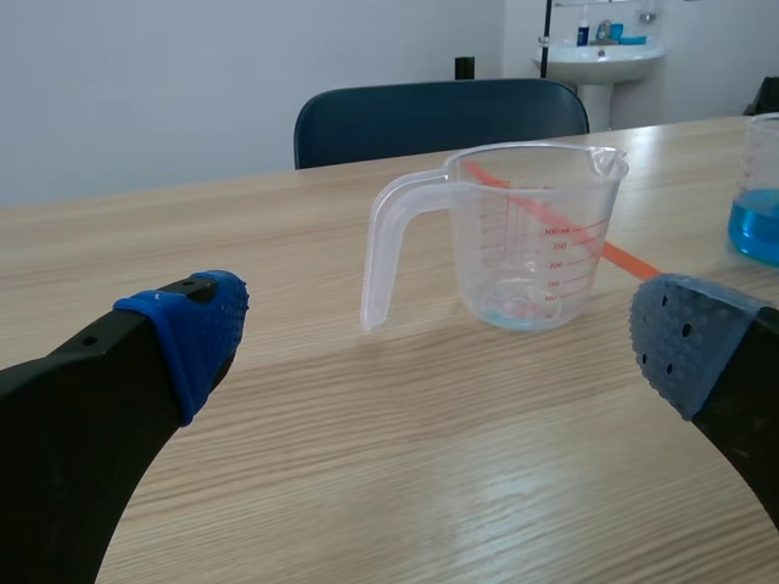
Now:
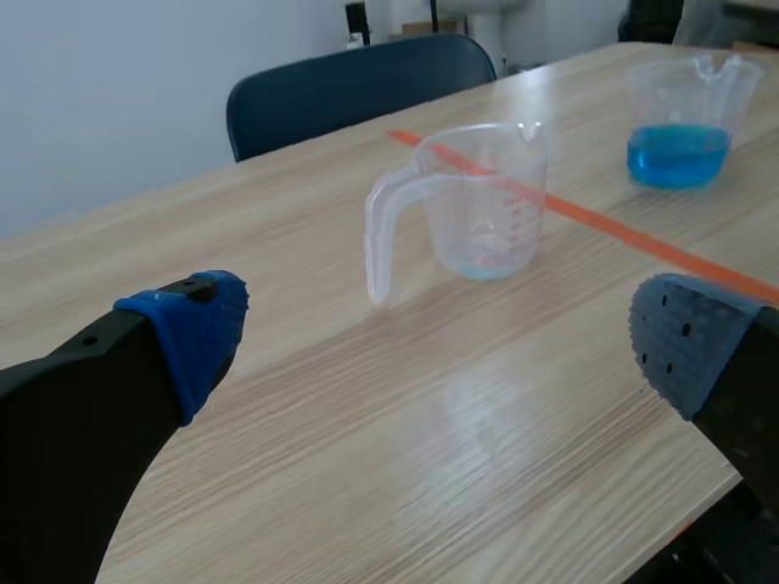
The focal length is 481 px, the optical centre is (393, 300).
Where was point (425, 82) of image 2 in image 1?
[510, 123]
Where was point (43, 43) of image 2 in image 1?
[170, 52]
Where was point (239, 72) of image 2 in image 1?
hidden
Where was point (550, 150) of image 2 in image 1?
[633, 204]
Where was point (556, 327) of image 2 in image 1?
[589, 409]
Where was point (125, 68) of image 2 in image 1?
[236, 84]
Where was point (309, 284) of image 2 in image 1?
[306, 296]
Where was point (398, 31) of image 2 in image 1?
hidden
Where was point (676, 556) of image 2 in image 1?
out of view
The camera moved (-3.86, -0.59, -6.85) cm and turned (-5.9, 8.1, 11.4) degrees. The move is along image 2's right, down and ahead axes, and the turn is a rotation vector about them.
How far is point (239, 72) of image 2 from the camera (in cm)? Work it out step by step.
In image 1: hidden, so can't triangulate
Depth ≈ 158.0 cm
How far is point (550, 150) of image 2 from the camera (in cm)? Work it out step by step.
In image 1: (633, 204)
Lens distortion: small
Corrected for the turn = (633, 204) rotated by (5.9, -8.1, -11.4) degrees = (532, 120)
Shift in y = 120 - 150 = -30 px
Pixels from centre = 120 - 300 = -180 px
Depth = (focal length * move down - pixels from centre * move ahead) / shift = (481 * (-0.59) - (-180) * (-6.85)) / (-30) = (-283.79 - 1233) / (-30) = -1516.79 / (-30) = 50.6 cm
